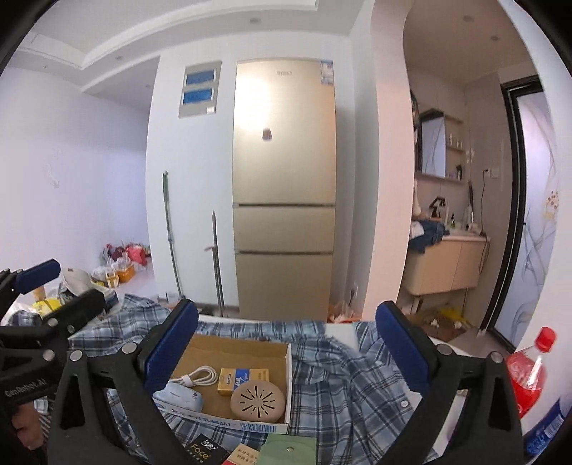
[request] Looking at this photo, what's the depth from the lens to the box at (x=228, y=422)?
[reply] The box at (x=228, y=422) sits about 21.6 cm away.
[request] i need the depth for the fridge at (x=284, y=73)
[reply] Its depth is about 91.6 cm.
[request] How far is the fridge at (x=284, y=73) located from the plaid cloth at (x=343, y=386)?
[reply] approx 127.7 cm
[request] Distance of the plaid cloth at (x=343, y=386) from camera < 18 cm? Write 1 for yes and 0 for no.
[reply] 0
